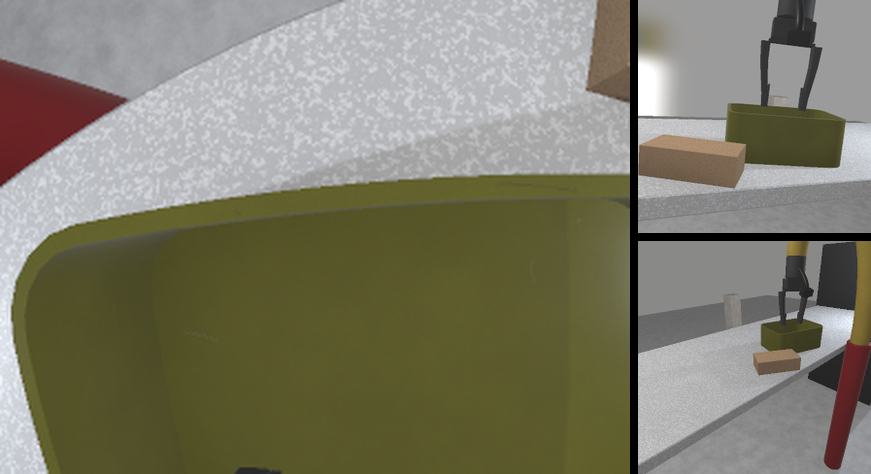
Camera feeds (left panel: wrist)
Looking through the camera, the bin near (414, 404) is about 19.9 centimeters away.
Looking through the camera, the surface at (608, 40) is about 16.3 centimeters away.
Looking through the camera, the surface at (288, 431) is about 20.8 centimeters away.
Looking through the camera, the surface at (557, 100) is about 18.7 centimeters away.
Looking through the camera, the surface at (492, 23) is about 18.9 centimeters away.
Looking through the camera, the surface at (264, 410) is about 20.9 centimeters away.
